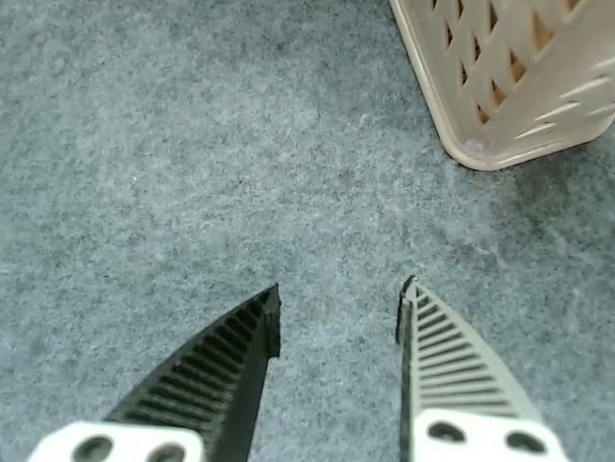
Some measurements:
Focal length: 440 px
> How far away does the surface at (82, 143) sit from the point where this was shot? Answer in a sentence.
The depth of the surface at (82, 143) is 19.4 centimetres.
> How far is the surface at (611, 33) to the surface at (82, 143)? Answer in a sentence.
The 3D distance between the surface at (611, 33) and the surface at (82, 143) comes to 19.1 centimetres.
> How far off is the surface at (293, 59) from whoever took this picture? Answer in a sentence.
In this image, the depth of the surface at (293, 59) is roughly 19.3 centimetres.
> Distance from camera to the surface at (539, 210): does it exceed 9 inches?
No
